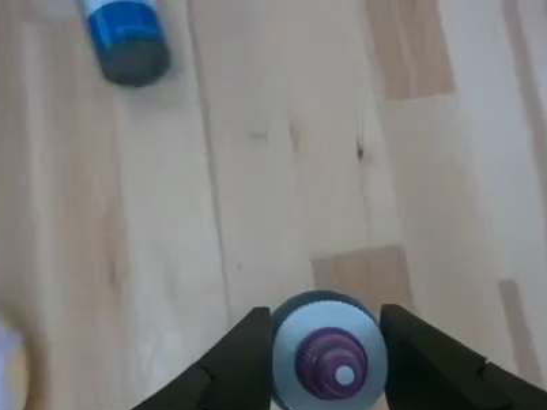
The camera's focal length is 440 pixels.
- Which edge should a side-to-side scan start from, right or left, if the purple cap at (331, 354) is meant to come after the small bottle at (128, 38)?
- left
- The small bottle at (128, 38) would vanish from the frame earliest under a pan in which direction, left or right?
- right
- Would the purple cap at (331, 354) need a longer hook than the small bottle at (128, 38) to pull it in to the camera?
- no
